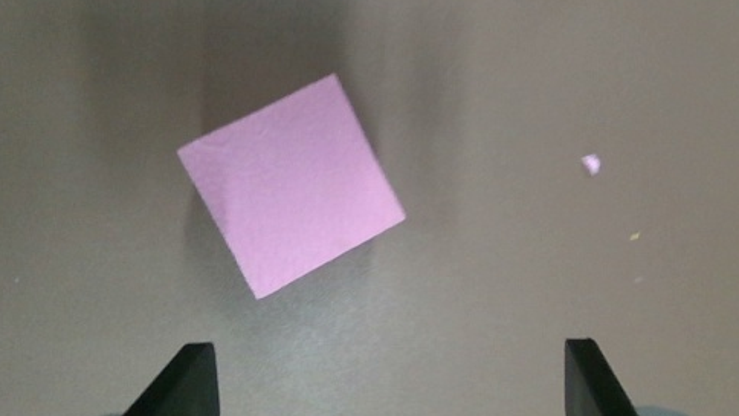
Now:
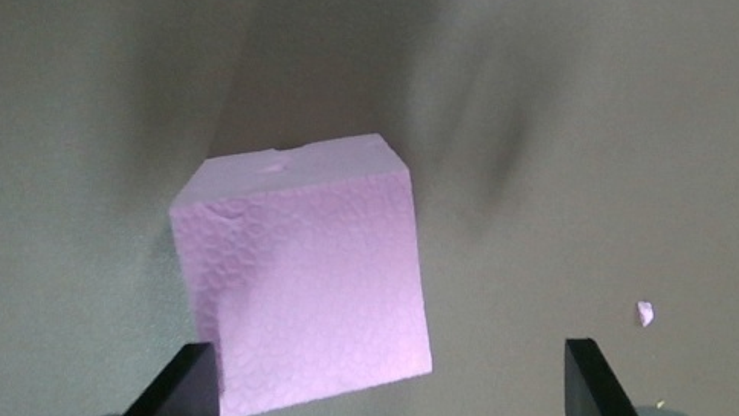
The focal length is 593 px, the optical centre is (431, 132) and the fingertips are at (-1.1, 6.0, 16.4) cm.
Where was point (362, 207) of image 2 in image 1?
[311, 110]
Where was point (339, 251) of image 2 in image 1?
[305, 147]
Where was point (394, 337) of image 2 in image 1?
[368, 200]
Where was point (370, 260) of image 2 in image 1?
[330, 148]
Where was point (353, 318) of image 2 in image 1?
[333, 194]
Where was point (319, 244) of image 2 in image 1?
[289, 146]
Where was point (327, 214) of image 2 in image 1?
[288, 123]
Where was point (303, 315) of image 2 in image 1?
[296, 201]
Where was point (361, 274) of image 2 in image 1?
[327, 160]
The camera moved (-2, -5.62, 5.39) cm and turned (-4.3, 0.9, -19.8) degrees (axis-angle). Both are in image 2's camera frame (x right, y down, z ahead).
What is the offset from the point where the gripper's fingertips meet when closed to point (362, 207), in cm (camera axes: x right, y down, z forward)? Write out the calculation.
In image 1: (311, 110)
Lens distortion: small
Without the rotation = (311, 110) rotated by (4.3, -0.9, 19.8) degrees = (323, 24)
Parallax in y = 24 - 207 = -183 px
Pixels from centre = 24 - 132 = -108 px
Depth = (focal length * move down - pixels from centre * move ahead) / parallax = (593 * (-5.62) - (-108) * 5.39) / (-183) = (-3332.66 - (-582.12)) / (-183) = -2750.54 / (-183) = 15.0 cm
Right of the camera = (x - centre x) * depth / focal length = (362 - 431) * 15.0 / 593 = -1.7 cm
Down from the camera = (y - centre y) * depth / focal length = (207 - 132) * 15.0 / 593 = 1.9 cm
From the fingertips = (right, down, depth) - fingertips = (-1.7, 1.9, 15.0) - (-1.1, 6.0, 16.4) = (-0.6, -4.1, -1.4) cm
Would the fingertips close on that exact spot? no
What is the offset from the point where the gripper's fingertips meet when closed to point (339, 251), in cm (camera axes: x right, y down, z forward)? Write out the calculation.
In image 1: (305, 147)
Lens distortion: small
Without the rotation = (305, 147) rotated by (4.3, -0.9, 19.8) degrees = (305, 58)
Parallax in y = 58 - 251 = -193 px
Pixels from centre = 58 - 132 = -74 px
Depth = (focal length * move down - pixels from centre * move ahead) / parallax = (593 * (-5.62) - (-74) * 5.39) / (-193) = (-3332.66 - (-398.86)) / (-193) = -2933.8 / (-193) = 15.2 cm
Right of the camera = (x - centre x) * depth / focal length = (339 - 431) * 15.2 / 593 = -2.4 cm
Down from the camera = (y - centre y) * depth / focal length = (251 - 132) * 15.2 / 593 = 3.1 cm
From the fingertips = (right, down, depth) - fingertips = (-2.4, 3.1, 15.2) - (-1.1, 6.0, 16.4) = (-1.3, -2.9, -1.2) cm
Would the fingertips close on that exact spot? no
